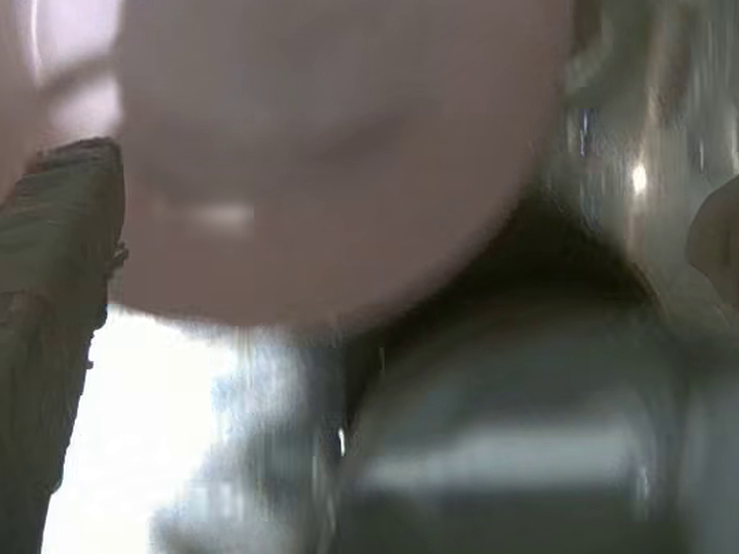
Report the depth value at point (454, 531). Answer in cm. ~24.2cm
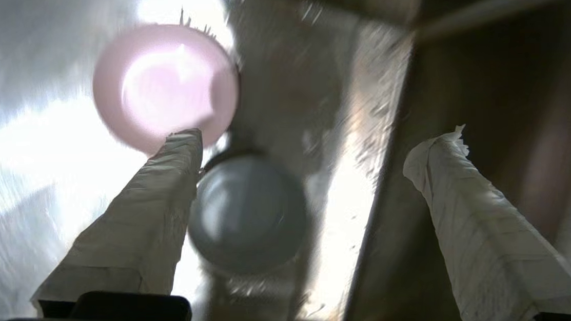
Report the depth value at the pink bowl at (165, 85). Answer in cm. ~32.1cm
